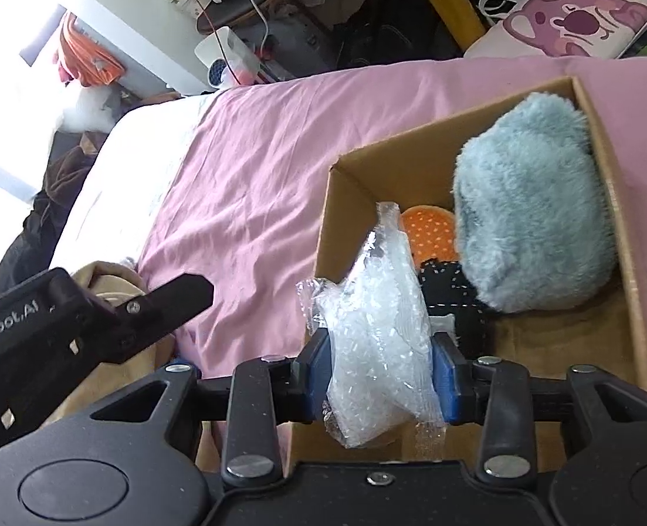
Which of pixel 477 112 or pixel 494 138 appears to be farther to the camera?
pixel 477 112

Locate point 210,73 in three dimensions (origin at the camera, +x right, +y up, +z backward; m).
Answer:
(-0.321, 0.507, -1.088)

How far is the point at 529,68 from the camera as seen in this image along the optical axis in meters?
0.28

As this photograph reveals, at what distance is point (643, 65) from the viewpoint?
0.22 m

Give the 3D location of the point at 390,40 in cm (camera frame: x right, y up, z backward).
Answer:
(15.0, 52.8, -93.7)

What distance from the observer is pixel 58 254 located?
37.34 inches

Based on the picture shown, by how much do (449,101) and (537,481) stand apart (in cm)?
31.3

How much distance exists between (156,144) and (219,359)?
50.7 cm

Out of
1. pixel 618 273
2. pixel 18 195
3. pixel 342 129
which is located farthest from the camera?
pixel 18 195

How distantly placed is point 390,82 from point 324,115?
77 millimetres

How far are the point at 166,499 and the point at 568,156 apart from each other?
0.565 ft

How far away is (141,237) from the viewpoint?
61.4 cm

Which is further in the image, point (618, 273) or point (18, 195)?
point (18, 195)

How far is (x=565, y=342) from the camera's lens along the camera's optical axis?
20.6 cm

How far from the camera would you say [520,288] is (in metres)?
0.17

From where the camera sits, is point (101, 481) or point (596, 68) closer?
point (101, 481)

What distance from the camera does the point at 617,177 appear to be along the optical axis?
0.15 metres

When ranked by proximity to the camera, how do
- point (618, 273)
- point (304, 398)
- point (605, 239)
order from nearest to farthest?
point (304, 398) < point (605, 239) < point (618, 273)

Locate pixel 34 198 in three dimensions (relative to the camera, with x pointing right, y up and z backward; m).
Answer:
(-1.589, 0.315, -1.985)

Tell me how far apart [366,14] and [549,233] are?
3.625 ft

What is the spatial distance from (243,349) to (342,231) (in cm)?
17.6

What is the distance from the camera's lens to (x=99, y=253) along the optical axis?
726 mm

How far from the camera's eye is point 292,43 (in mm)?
1060
